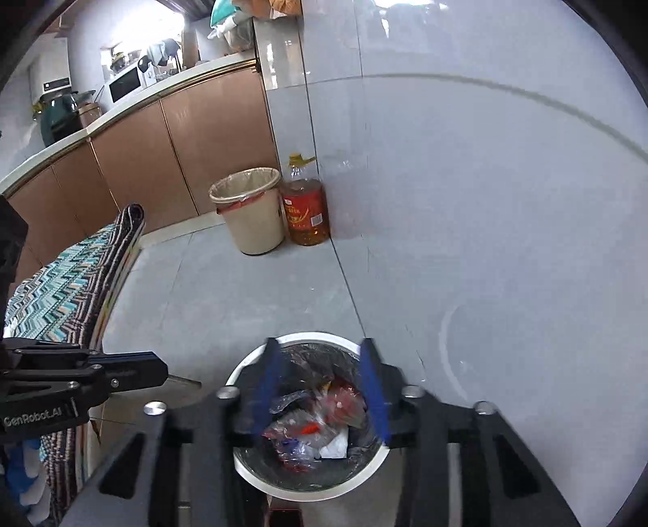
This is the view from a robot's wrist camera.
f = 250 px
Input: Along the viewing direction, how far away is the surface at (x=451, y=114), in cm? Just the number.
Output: 12.3
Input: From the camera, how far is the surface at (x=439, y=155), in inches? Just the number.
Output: 6.2
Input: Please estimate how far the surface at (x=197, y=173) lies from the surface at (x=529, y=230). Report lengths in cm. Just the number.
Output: 121.5
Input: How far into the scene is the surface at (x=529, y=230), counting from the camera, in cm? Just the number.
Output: 9.3
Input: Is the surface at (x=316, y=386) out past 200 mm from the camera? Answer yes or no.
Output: Yes.
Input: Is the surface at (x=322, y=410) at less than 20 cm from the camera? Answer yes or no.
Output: No.
